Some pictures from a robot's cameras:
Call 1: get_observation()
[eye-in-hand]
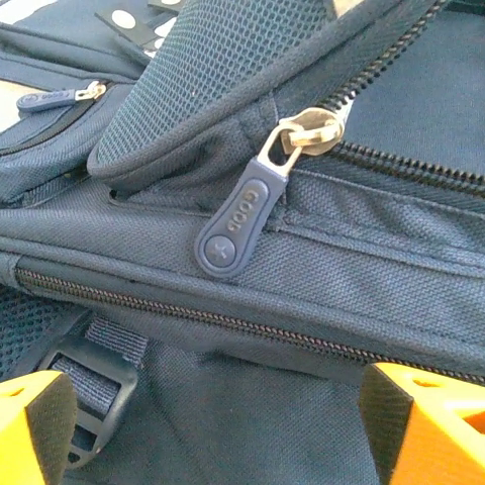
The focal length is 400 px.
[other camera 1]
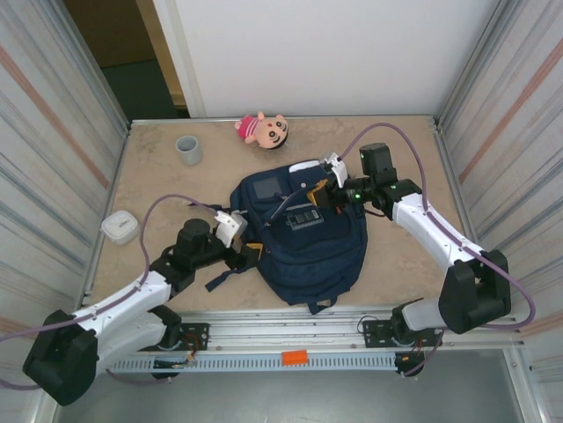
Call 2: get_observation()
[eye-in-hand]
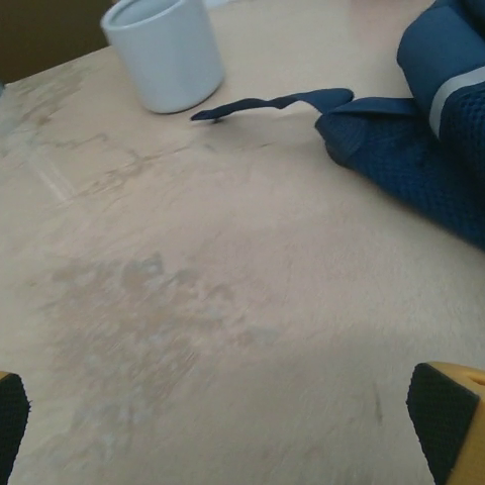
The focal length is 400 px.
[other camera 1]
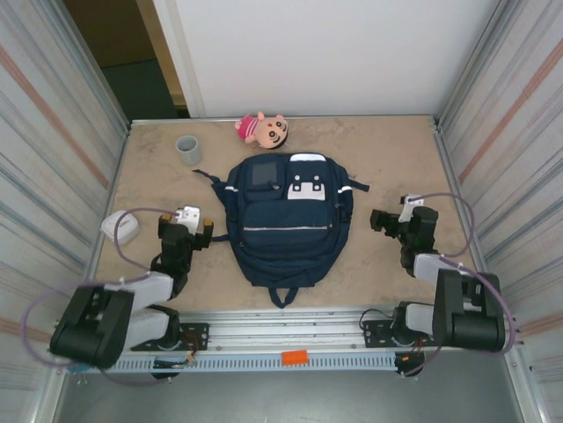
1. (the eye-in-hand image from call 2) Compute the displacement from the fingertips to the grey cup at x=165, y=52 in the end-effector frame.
34 millimeters to the left, 70 millimeters up, 235 millimeters forward.
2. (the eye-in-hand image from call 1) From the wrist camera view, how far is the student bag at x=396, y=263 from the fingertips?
58 millimeters.
